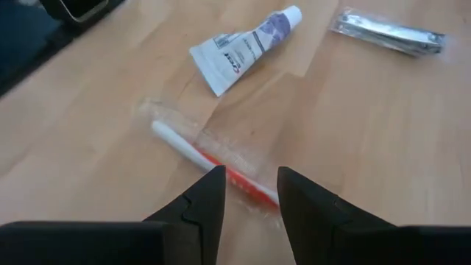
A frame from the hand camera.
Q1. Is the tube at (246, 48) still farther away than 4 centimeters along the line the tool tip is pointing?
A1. Yes

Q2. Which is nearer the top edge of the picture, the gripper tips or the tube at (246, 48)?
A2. The tube at (246, 48)

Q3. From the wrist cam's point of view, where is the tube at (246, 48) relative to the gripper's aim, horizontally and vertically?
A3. 0.1 centimeters left, then 5.3 centimeters up

